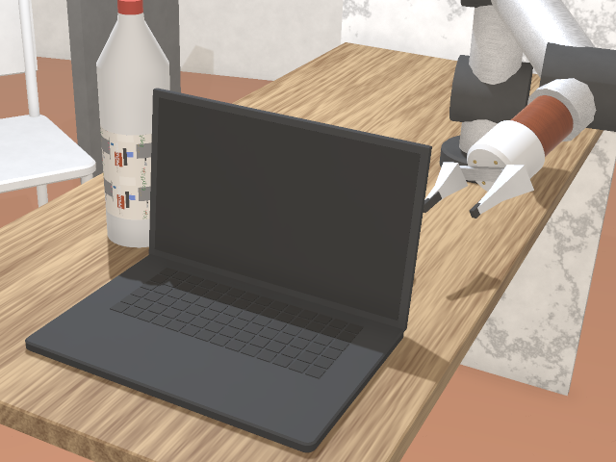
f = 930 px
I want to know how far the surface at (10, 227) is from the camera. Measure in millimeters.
1236 millimeters

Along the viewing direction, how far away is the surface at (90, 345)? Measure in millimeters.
975 millimeters

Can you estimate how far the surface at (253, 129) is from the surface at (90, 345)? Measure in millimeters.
295 millimeters

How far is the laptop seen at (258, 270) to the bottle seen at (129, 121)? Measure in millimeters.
241 millimeters

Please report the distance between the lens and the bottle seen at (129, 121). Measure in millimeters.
1122 millimeters

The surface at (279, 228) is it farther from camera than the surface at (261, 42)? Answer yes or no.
No

